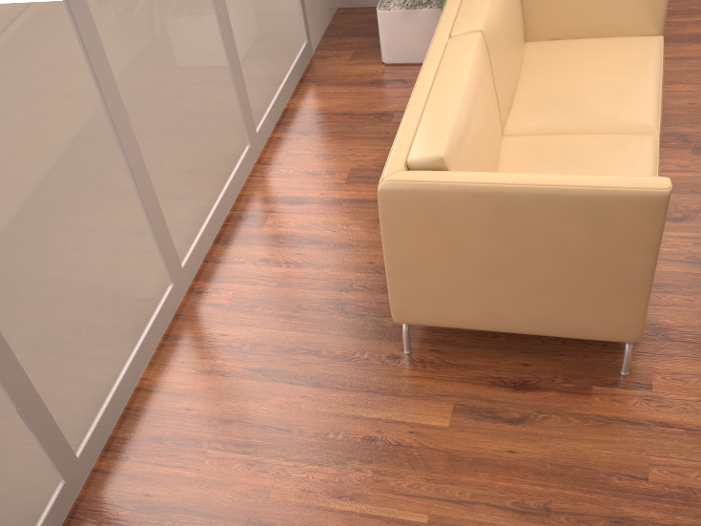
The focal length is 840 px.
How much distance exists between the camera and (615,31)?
13.1 ft

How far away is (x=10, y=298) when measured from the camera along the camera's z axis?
252cm

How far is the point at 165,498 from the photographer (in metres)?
2.86

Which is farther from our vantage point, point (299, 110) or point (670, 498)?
point (299, 110)

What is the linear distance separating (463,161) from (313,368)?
0.97 metres

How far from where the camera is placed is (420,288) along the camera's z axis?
118 inches

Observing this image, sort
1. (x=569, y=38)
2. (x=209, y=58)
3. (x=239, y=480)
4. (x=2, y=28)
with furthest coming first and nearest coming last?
(x=569, y=38)
(x=209, y=58)
(x=239, y=480)
(x=2, y=28)

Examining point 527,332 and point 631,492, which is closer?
point 631,492

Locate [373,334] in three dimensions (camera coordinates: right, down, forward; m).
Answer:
(0.09, 0.28, 3.34)

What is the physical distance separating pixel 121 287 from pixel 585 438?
5.75 feet

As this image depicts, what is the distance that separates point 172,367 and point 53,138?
1.06 m

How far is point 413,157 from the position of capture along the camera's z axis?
2.77 meters

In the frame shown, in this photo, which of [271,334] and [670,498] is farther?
[271,334]

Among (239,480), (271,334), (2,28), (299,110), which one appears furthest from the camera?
(299,110)

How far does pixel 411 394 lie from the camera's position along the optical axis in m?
3.08

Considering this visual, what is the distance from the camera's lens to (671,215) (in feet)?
12.0

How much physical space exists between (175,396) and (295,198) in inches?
50.3

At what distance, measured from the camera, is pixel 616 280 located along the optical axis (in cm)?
275

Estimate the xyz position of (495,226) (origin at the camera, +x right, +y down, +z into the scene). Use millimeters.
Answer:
(455, -109, 2731)

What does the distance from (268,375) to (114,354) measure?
593 mm

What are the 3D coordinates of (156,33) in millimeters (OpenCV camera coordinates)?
(-748, -874, 3332)

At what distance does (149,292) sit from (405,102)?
1.91 meters

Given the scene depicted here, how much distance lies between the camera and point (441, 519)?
267 cm
